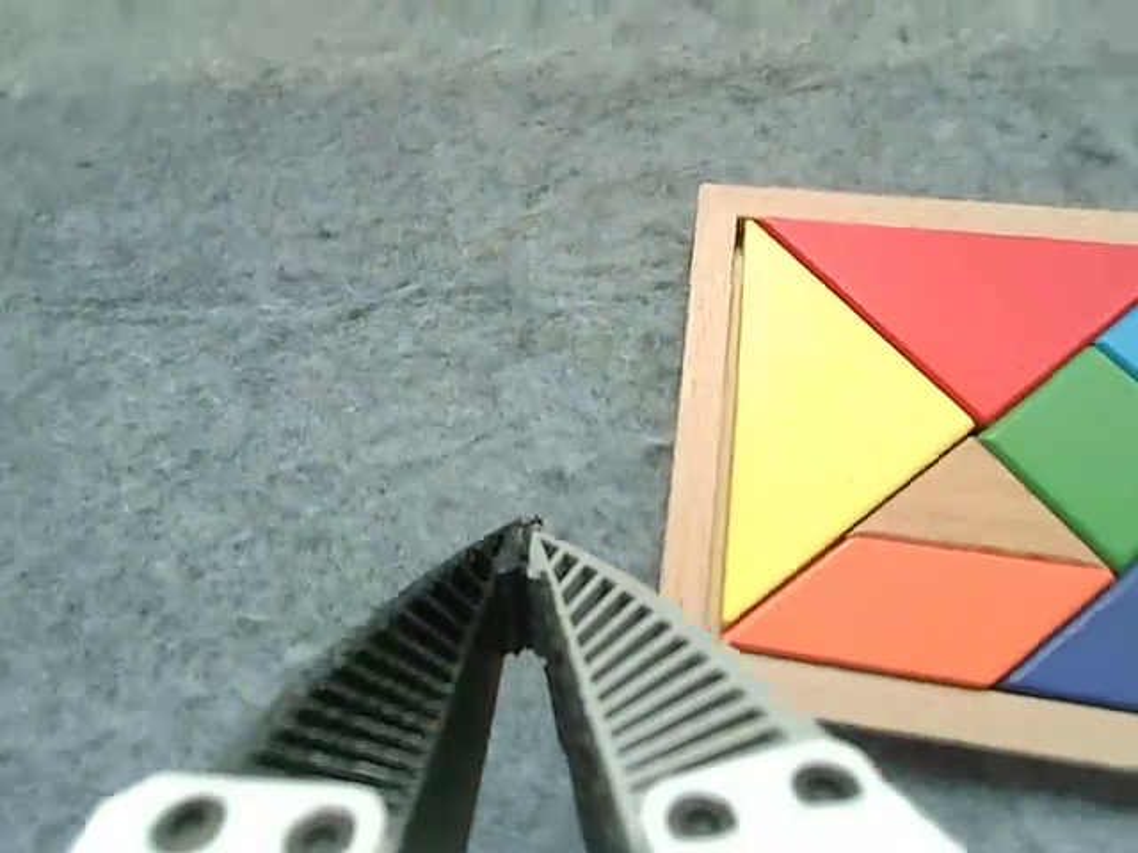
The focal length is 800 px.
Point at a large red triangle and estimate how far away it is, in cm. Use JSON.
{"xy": [985, 310], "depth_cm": 17.3}
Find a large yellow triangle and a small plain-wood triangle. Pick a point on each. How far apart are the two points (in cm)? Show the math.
Large yellow triangle: pixel (840, 422), depth ≈ 16.6 cm
Small plain-wood triangle: pixel (966, 502), depth ≈ 15.7 cm
Offset in the image plane ≈ 2.6 cm
Depth offset = 16.6 - 15.7 = 0.9 cm
Total distance = √(offset in the image plane² + depth offset²) = √(2.6² + 0.9²) = 2.8 cm
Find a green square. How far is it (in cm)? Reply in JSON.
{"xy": [1069, 439], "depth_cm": 16.0}
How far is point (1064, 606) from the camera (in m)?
0.149
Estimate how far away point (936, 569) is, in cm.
15.3
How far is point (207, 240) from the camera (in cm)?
21.2
